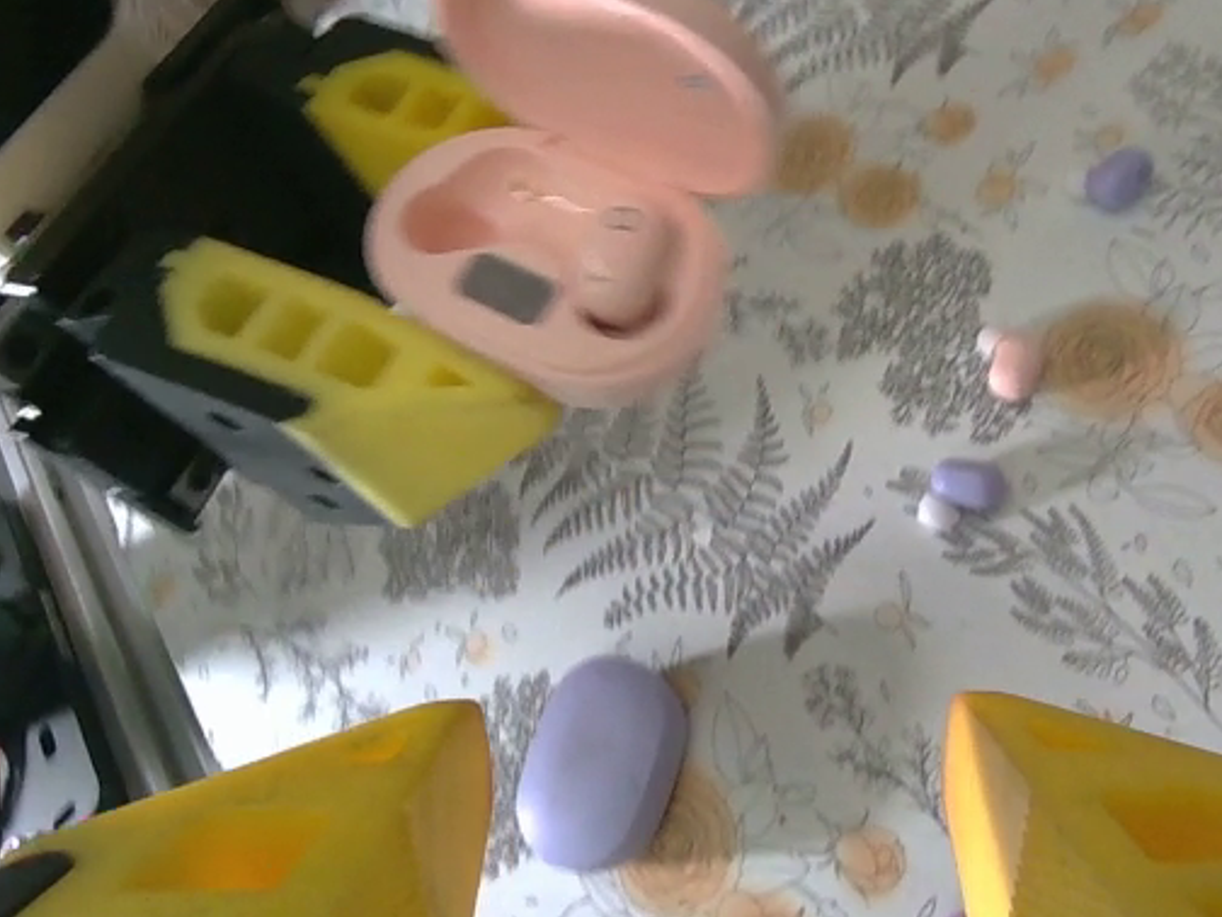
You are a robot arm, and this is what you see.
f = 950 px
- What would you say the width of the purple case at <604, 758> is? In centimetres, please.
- 4.3 cm
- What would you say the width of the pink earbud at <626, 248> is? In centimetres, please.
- 1.3 cm
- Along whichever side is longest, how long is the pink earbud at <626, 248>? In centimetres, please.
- 1.8 cm
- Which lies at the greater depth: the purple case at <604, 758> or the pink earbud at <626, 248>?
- The purple case
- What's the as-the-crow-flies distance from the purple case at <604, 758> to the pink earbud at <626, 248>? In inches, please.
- 7.0 in
